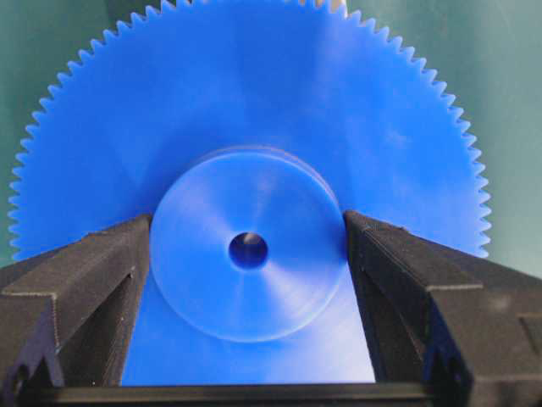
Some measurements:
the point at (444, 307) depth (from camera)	9.1 centimetres
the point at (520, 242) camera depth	27.0 centimetres
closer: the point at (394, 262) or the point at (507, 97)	The point at (394, 262)
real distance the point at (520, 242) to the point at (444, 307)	20.4 centimetres
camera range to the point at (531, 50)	24.7 centimetres
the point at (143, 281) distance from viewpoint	16.0 centimetres
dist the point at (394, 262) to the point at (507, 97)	17.7 centimetres
